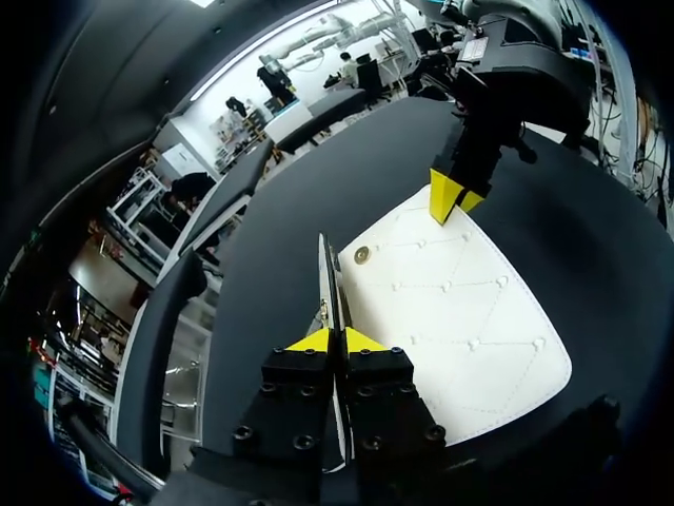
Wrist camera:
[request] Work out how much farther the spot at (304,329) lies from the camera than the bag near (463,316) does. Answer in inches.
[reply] roughly 5.6 inches
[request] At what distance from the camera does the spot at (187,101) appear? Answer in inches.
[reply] roughly 142.0 inches
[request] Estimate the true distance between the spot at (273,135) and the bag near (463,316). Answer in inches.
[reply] roughly 63.5 inches
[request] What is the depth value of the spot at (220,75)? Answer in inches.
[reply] roughly 136.6 inches
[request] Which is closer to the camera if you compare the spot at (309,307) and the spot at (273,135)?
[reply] the spot at (309,307)
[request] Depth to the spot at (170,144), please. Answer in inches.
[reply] roughly 154.6 inches
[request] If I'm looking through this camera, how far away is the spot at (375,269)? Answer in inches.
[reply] roughly 7.5 inches
